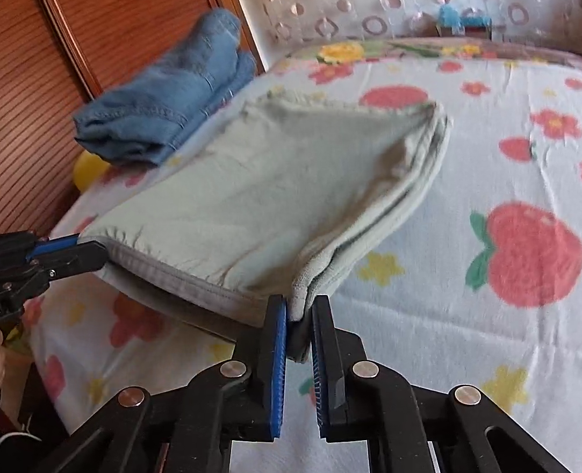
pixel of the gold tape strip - gold tape strip not visible
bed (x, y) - column 543, row 339
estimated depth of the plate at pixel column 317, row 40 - no plate in view
